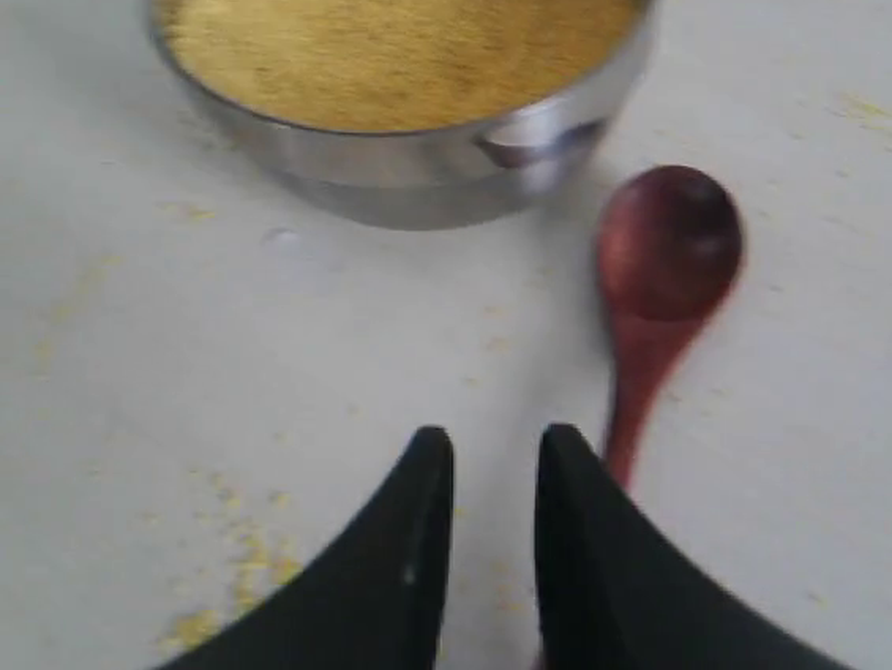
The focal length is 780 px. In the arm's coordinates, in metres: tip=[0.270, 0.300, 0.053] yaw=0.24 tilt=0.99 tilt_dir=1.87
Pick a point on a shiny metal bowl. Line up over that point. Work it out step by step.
Shiny metal bowl: at (479, 171)
Where the gripper would land: (518, 593)
Error right in the picture ≈ -0.007 m
Error up in the picture ≈ 0.088 m
Picture right, in the arm's axes = (cos(yaw), sin(yaw)) = (cos(0.24), sin(0.24)) = (0.971, 0.238)
Picture up, in the arm's axes = (-sin(yaw), cos(yaw)) = (-0.238, 0.971)
Move = error right × picture right + error up × picture up = -0.007 × (0.971, 0.238) + 0.088 × (-0.238, 0.971) = (-0.028, 0.084) m
Target = tip + move = (0.270, 0.300) + (-0.028, 0.084) = (0.242, 0.384) m
Length of the move = √((-0.028)² + 0.084²) = 0.089 m
Lined up already (within 0.02 m)? 0.089 ≥ 0.02, so no
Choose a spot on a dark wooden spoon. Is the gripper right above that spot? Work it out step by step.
Dark wooden spoon: at (671, 231)
Where the gripper would land: (518, 593)
Error right in the picture ≈ 0.044 m
Error up in the picture ≈ 0.093 m
Picture right, in the arm's axes = (cos(yaw), sin(yaw)) = (cos(0.24), sin(0.24)) = (0.971, 0.238)
Picture up, in the arm's axes = (-sin(yaw), cos(yaw)) = (-0.238, 0.971)
Move = error right × picture right + error up × picture up = 0.044 × (0.971, 0.238) + 0.093 × (-0.238, 0.971) = (0.021, 0.101) m
Target = tip + move = (0.270, 0.300) + (0.021, 0.101) = (0.291, 0.401) m
Length of the move = √(0.021² + 0.101²) = 0.103 m
Lined up (within 0.02 m)? 0.103 ≥ 0.02, so no
